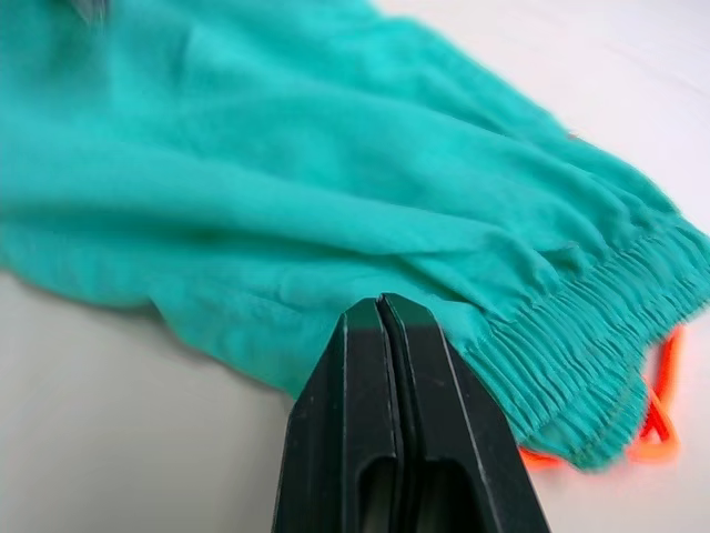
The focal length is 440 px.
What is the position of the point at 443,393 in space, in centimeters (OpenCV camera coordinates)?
(1.3, 1.9, 6.2)

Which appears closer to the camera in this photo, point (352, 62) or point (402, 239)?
point (402, 239)

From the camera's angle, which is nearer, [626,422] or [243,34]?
[626,422]

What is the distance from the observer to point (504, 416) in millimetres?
61

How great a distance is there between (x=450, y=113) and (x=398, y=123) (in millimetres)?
33

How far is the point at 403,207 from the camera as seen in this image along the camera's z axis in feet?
0.464

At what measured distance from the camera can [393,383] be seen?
6.4cm

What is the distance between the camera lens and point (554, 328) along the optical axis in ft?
0.380

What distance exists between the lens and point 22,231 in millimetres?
137

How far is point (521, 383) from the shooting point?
0.345 ft

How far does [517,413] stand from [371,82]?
0.151 m

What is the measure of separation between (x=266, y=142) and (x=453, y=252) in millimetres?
81

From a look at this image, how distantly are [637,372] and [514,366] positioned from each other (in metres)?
0.036

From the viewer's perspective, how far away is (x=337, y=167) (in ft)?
0.511

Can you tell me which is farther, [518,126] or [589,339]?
[518,126]

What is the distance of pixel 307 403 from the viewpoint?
0.063 meters

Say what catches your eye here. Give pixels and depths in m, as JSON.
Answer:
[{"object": "gathered waistband", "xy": [598, 344], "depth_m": 0.115}]

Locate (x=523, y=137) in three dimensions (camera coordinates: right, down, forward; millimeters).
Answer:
(68, -51, 176)
